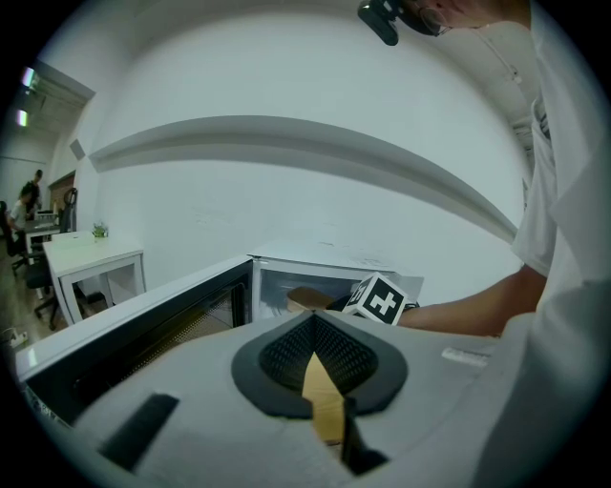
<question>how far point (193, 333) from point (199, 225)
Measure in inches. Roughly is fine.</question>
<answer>27 inches</answer>
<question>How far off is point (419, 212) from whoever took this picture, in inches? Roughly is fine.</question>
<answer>28 inches</answer>
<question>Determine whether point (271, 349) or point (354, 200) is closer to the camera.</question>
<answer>point (271, 349)</answer>
